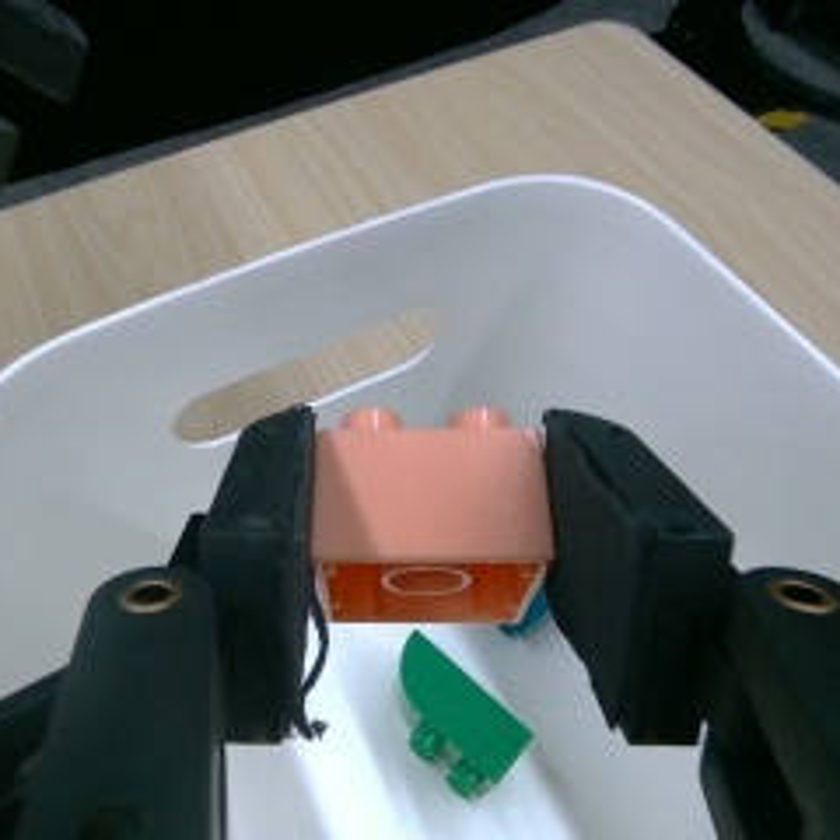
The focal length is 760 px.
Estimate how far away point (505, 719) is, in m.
0.227
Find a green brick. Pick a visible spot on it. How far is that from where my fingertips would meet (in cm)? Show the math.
Where the fingertips would meet: pixel (422, 463), depth ≈ 11.2 cm
Green brick: pixel (463, 719), depth ≈ 22.8 cm
Ahead = object depth − fingertip depth = 22.8 − 11.2 = 11.6 cm
Right of the fingertips ≈ 2.2 cm
Down from the fingertips ≈ 8.3 cm
Distance = √(ahead² + right² + down²) = √(11.6² + 2.2² + 8.3²) = 14.4 cm
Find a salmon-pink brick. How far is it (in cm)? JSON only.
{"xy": [428, 519], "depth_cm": 9.6}
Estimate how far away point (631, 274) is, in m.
0.204
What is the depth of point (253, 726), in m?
0.072
